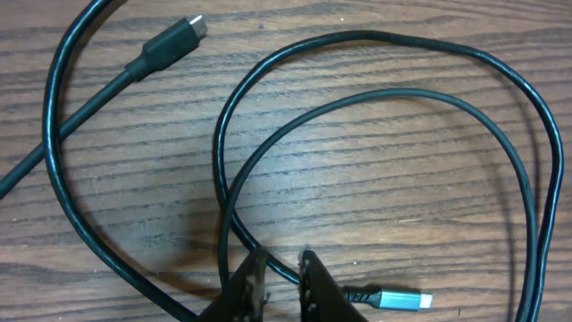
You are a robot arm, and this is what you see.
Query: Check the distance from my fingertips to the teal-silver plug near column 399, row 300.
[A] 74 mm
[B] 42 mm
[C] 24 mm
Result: A
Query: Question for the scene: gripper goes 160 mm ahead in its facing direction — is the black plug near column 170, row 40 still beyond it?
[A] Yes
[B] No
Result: B
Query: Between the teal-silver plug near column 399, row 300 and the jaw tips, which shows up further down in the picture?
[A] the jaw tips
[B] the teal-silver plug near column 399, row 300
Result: B
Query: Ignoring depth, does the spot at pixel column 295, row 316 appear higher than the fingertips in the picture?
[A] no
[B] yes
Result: A
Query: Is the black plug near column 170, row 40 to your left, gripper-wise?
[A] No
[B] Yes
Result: B
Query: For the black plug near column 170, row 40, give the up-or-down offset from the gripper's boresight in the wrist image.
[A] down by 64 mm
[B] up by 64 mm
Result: B
